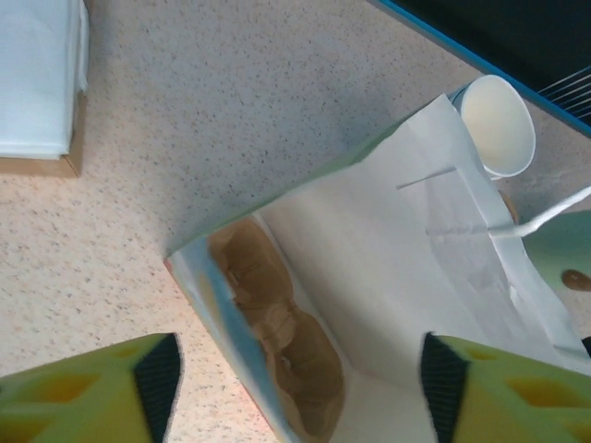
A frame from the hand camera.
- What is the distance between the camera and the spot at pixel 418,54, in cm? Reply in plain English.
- The depth is 51.8 cm.
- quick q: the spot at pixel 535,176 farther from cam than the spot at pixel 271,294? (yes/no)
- Yes.
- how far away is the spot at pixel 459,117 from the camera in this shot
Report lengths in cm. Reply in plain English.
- 14.7 cm or so.
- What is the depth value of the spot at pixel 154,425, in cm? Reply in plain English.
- Estimated at 7.9 cm.
